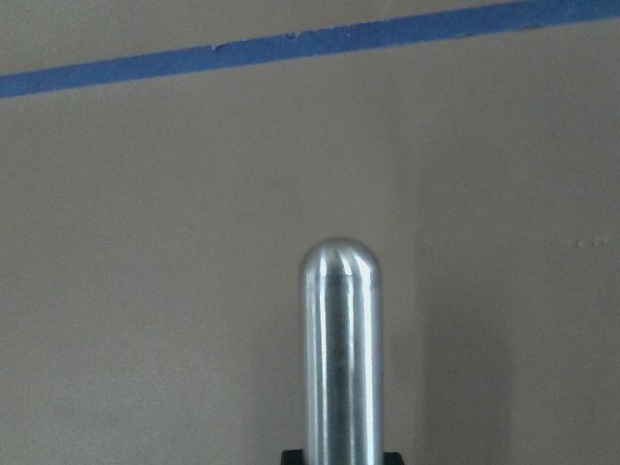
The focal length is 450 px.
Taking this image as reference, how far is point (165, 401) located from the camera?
0.208 metres

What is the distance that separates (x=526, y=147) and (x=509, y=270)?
4.6 centimetres

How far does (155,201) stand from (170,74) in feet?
0.177

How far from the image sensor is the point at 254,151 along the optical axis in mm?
185

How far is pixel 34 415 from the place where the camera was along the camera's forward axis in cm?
22.3

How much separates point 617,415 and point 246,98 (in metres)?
0.191

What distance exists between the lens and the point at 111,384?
0.212m

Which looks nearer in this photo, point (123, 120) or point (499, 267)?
point (499, 267)

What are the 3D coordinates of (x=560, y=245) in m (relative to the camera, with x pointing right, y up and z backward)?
(0.093, -0.004, -0.168)

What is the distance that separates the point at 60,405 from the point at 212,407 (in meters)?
0.080

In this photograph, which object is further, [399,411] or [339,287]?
[399,411]

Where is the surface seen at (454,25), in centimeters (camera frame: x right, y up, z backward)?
(5.3, 7.7, -16.5)

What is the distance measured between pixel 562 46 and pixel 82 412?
0.846 feet

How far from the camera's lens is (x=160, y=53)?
0.613ft

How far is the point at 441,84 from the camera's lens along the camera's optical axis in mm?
168

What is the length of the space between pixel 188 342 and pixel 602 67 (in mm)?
195

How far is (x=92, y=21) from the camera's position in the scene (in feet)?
0.625

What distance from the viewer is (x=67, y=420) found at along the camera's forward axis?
0.722 ft

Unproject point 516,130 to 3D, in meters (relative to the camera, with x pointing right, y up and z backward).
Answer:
(0.076, 0.039, -0.166)

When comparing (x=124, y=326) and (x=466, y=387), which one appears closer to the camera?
(x=466, y=387)

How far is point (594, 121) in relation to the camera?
160mm
